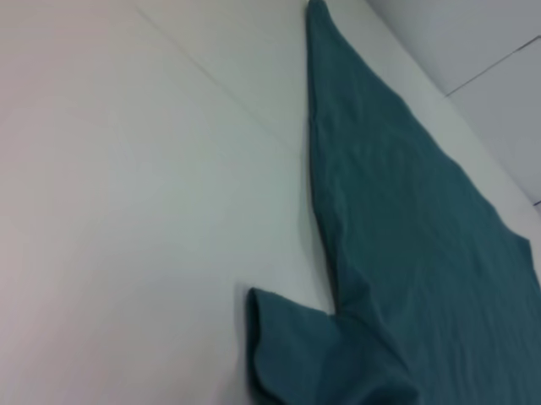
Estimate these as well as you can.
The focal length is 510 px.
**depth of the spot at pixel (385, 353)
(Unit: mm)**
299 mm

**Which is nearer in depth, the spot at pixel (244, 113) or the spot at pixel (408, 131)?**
the spot at pixel (244, 113)

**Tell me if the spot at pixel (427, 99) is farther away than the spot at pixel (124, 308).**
yep

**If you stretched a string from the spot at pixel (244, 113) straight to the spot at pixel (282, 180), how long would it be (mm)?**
52 mm

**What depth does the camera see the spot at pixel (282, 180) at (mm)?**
331 mm

